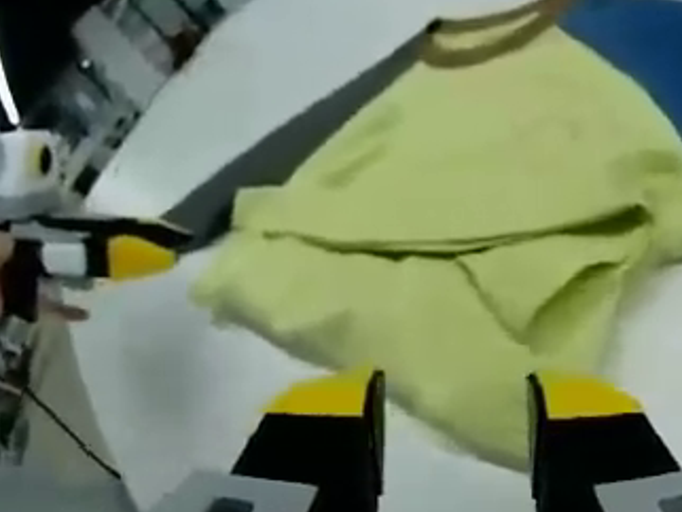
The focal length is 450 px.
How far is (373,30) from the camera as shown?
445mm

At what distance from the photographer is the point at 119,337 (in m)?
0.487

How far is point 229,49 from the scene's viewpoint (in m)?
1.046

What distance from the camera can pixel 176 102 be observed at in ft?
3.772

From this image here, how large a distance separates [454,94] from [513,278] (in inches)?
6.43

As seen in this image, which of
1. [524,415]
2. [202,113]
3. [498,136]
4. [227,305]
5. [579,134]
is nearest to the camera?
[524,415]

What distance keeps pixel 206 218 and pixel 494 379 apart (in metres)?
0.372

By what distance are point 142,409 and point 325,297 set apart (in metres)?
0.240

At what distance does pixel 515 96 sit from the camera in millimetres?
227

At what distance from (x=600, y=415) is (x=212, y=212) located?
42.0cm

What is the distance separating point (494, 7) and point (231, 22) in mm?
1458

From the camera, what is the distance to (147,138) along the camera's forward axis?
3.796ft

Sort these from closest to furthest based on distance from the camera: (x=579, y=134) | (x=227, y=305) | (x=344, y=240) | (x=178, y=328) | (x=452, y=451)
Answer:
(x=452, y=451) → (x=579, y=134) → (x=344, y=240) → (x=227, y=305) → (x=178, y=328)

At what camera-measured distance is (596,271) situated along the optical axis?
132mm

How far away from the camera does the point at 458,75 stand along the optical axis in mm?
277

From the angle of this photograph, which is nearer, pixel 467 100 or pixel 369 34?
pixel 467 100

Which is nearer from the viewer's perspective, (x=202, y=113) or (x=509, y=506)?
(x=509, y=506)

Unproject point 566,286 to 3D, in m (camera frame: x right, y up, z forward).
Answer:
(0.073, -0.012, 0.135)

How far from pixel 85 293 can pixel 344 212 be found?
2.257ft

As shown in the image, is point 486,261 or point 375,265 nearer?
point 486,261

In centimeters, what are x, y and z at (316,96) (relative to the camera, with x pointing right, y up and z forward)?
(-2.9, 16.1, 44.0)

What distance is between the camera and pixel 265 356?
0.893 feet

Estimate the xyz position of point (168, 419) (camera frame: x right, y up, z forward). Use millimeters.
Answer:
(-141, -131, 320)
